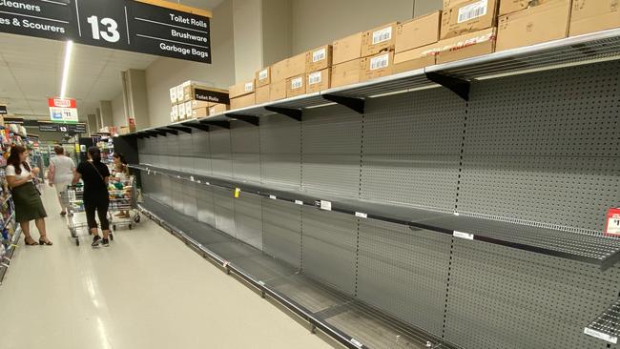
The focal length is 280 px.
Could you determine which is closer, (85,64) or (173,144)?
(173,144)

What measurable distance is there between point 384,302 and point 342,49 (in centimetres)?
214

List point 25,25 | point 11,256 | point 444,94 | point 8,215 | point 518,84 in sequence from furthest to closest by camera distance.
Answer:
point 8,215
point 11,256
point 25,25
point 444,94
point 518,84

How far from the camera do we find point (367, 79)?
6.25ft

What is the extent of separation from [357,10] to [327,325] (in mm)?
2871

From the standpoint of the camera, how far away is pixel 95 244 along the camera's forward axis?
449 cm

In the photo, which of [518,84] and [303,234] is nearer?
[518,84]

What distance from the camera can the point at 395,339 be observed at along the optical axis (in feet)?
6.77

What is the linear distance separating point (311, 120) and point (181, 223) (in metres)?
3.91

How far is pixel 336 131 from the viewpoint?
105 inches

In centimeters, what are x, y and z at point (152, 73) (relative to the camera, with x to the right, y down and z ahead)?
(-476, -303, 831)

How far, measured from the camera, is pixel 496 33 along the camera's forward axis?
52.5 inches

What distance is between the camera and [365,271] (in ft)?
8.30

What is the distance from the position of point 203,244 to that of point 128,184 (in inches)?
112

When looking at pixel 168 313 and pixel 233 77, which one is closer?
pixel 168 313

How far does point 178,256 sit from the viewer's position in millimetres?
4105

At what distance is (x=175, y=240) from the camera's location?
485 cm

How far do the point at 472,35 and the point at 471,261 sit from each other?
1395 millimetres

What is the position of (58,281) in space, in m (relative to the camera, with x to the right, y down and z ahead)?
(-3.09, 1.32, 3.39)

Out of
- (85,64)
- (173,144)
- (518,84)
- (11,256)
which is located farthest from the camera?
(85,64)

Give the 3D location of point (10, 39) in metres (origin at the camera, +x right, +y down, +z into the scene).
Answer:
(-6.40, -2.88, 5.88)

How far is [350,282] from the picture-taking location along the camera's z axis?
2678 mm

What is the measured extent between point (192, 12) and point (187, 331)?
10.7ft
